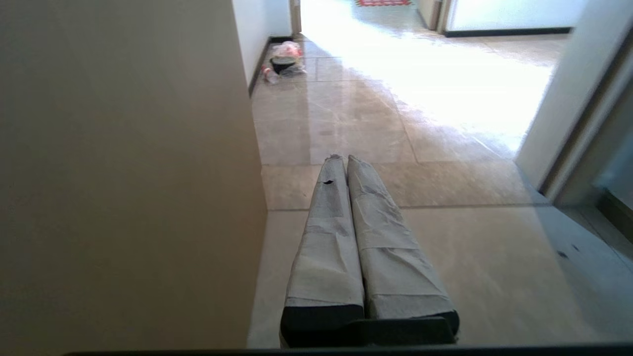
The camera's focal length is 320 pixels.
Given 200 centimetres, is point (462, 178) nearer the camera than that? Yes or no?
Yes.
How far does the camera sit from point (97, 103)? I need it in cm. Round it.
Looking through the camera, point (97, 103) is about 28 centimetres away.
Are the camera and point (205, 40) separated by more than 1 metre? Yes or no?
No.
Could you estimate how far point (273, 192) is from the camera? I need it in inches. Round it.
In camera coordinates, point (273, 192) has a depth of 45 inches.
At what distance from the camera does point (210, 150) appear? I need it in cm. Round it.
In camera coordinates, point (210, 150) has a depth of 56 centimetres.
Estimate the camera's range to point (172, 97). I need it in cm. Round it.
Seen from the camera, point (172, 97) lies at a depth of 43 centimetres.
